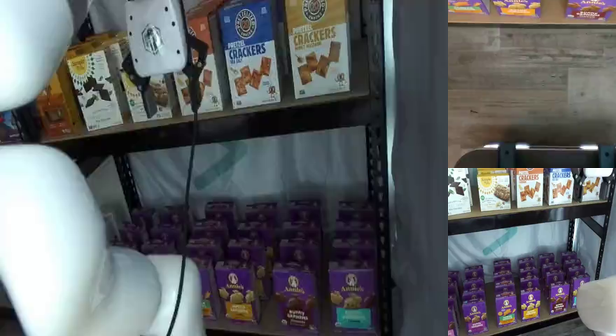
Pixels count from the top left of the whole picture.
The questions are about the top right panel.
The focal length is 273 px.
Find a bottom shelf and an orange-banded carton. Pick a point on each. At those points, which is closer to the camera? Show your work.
Bottom shelf: at (552, 15), depth ≈ 92.4 cm
Orange-banded carton: at (516, 5), depth ≈ 81.4 cm
Compare the depths: 81.4 < 92.4
Closer: orange-banded carton
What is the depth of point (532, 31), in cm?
99.4
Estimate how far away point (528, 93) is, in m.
0.994
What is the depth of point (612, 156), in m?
0.648
